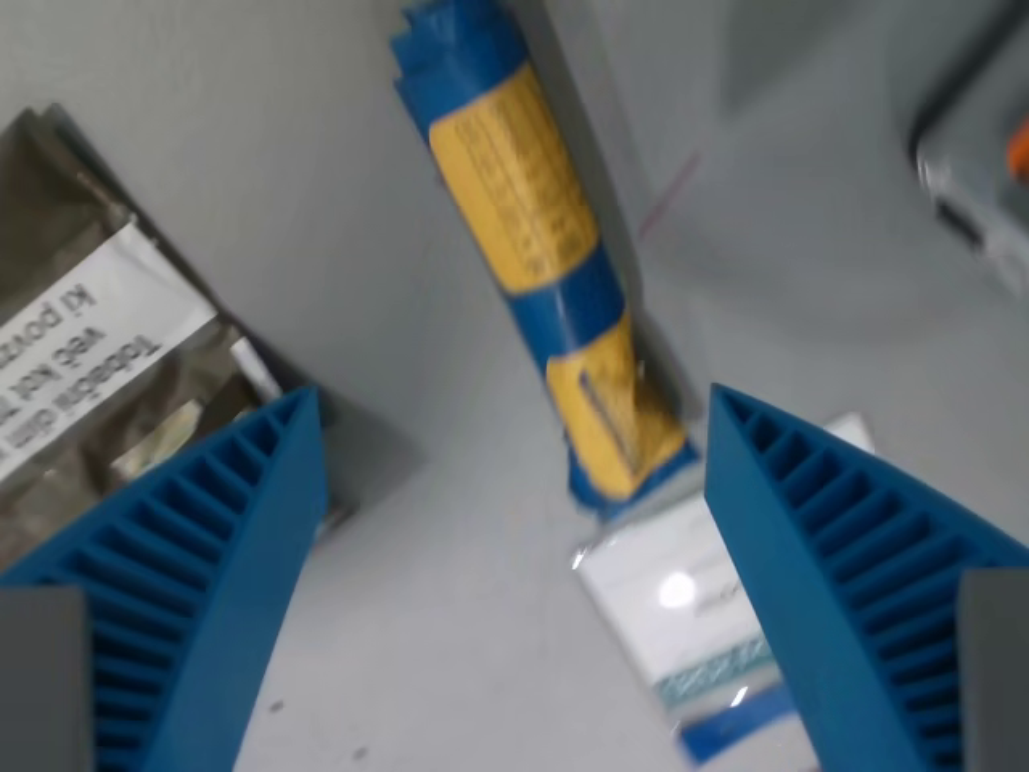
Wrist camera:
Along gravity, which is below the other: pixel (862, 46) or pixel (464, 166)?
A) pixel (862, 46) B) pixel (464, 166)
A
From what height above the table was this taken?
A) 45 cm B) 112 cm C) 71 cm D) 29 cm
D
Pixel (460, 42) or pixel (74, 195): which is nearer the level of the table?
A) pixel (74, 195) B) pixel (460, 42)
A
